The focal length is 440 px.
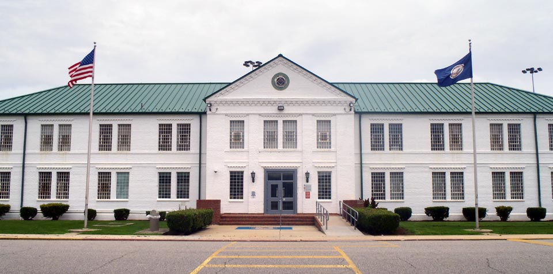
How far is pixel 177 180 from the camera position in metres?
29.1

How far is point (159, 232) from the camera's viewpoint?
68.8 ft

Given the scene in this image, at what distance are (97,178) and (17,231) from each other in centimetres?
854

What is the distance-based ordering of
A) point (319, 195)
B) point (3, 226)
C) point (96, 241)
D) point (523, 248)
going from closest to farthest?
point (523, 248) < point (96, 241) < point (3, 226) < point (319, 195)

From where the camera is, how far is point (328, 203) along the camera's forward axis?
26.9 meters

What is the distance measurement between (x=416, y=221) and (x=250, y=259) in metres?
17.2

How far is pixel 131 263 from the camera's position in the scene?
12008 mm

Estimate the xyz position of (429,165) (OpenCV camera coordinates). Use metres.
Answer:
(10.03, 1.89, 28.86)

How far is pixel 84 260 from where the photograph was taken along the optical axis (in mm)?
12422

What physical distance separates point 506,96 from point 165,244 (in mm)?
26395

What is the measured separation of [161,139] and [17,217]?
10582 millimetres

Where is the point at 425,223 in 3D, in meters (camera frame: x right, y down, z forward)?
(8.61, 5.00, 25.45)

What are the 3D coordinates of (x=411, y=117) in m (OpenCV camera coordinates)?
(8.99, -1.27, 29.31)

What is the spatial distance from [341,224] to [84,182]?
17.3 meters

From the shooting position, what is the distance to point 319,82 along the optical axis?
91.0 ft

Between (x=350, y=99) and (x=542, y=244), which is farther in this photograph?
(x=350, y=99)

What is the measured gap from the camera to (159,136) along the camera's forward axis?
29.5 m

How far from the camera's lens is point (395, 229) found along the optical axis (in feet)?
67.3

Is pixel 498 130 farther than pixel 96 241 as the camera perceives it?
Yes

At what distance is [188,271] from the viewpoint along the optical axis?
10.8 meters

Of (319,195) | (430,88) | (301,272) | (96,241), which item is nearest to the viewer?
(301,272)

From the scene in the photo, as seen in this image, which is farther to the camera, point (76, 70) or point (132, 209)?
point (132, 209)

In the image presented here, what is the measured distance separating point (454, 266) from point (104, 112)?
24.7 meters
